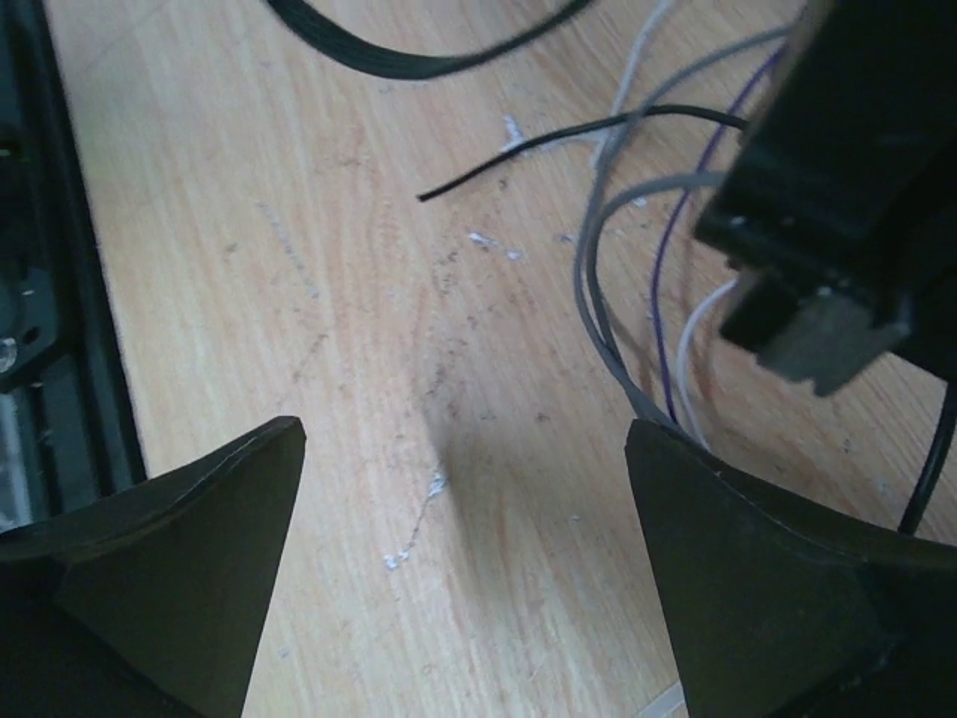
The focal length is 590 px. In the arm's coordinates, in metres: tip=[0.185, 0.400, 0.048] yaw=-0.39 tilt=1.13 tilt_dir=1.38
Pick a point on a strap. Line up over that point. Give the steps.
Strap: at (317, 30)
Going straight down, the gripper lands at: (506, 444)
Offset right in the picture: about -0.076 m
Offset up in the picture: about 0.166 m
Picture right, in the arm's axes = (cos(yaw), sin(yaw)) = (cos(-0.39), sin(-0.39)) = (0.925, -0.380)
Picture up, in the arm's axes = (-sin(yaw), cos(yaw)) = (0.380, 0.925)
Move = offset right * picture right + offset up * picture up = -0.076 * (0.925, -0.380) + 0.166 * (0.380, 0.925) = (-0.007, 0.182) m
Target = tip + move = (0.185, 0.400) + (-0.007, 0.182) = (0.178, 0.582) m
Distance to move = sqrt((-0.007)^2 + 0.182^2) = 0.182 m
Already lined up (within 0.02 m)? 0.182 >= 0.02, so no
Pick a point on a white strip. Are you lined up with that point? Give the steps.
White strip: at (682, 388)
Going straight down, the gripper lands at: (506, 444)
Offset right in the picture: about 0.052 m
Offset up in the picture: about 0.014 m
Picture right, in the arm's axes = (cos(yaw), sin(yaw)) = (cos(-0.39), sin(-0.39)) = (0.925, -0.380)
Picture up, in the arm's axes = (-sin(yaw), cos(yaw)) = (0.380, 0.925)
Move = offset right * picture right + offset up * picture up = 0.052 * (0.925, -0.380) + 0.014 * (0.380, 0.925) = (0.053, -0.007) m
Target = tip + move = (0.185, 0.400) + (0.053, -0.007) = (0.238, 0.393) m
Distance to move = sqrt(0.053^2 + (-0.007)^2) = 0.053 m
Lined up (within 0.02 m)? 0.053 >= 0.02, so no
